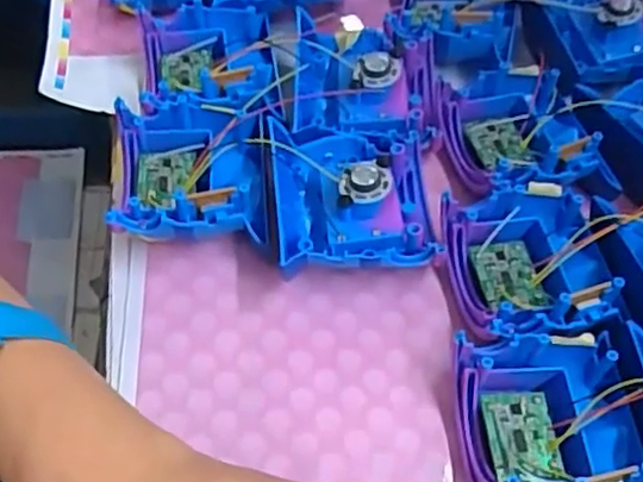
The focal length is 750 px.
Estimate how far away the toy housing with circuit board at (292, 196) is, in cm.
38.7
